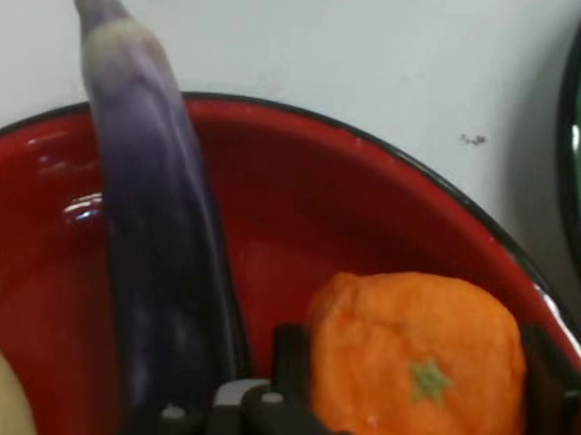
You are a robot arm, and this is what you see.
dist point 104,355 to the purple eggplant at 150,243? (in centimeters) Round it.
Around 6 centimeters
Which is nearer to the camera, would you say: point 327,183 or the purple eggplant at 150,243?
The purple eggplant at 150,243
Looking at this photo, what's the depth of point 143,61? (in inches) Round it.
Around 9 inches
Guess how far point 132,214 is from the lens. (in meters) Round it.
Around 0.21 meters
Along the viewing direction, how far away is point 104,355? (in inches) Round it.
Around 10 inches
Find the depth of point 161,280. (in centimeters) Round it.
Around 21 centimeters
